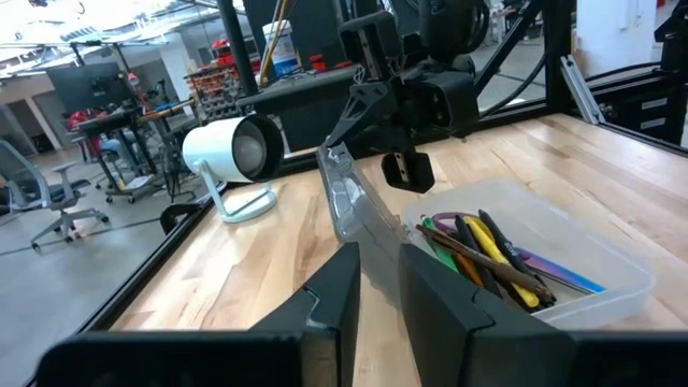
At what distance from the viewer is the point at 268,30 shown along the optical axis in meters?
1.290

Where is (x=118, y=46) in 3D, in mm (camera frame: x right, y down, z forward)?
(-2524, -1662, 3804)

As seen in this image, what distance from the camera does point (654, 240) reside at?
1.040ft

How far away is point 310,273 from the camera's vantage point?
403 mm

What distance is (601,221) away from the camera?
1.172 feet

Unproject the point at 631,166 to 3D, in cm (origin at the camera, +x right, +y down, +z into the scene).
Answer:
(36.9, -4.0, 44.7)

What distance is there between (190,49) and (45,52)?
148.1 cm

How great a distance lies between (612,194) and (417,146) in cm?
36.8

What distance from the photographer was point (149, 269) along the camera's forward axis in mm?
486

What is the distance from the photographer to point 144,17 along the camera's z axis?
3891 millimetres

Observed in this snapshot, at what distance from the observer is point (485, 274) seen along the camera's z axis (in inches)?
11.38

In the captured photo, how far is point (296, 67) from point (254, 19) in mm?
252

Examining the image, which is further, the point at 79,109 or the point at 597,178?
the point at 79,109

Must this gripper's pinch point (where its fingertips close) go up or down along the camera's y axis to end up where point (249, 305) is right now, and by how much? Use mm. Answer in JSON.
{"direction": "down", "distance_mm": 98}

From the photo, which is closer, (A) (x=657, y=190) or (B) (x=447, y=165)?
(A) (x=657, y=190)

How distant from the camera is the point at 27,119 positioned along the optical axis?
12.602ft

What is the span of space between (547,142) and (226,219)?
555mm

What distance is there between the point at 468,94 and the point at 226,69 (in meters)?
3.782

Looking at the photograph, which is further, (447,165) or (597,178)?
(447,165)

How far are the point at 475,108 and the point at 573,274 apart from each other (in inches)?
6.47

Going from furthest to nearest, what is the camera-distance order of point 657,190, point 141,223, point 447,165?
point 141,223 → point 447,165 → point 657,190

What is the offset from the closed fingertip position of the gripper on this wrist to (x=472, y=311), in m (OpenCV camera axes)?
(0.013, 0.002, -0.045)

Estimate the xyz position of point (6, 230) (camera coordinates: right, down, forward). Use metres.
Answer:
(-3.389, 0.333, 3.434)

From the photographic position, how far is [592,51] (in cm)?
335.3

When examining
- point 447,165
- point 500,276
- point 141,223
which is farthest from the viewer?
point 141,223

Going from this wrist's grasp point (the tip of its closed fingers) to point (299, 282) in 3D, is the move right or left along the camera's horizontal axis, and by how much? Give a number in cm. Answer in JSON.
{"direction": "left", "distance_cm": 6.4}

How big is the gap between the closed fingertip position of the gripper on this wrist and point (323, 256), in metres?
0.327
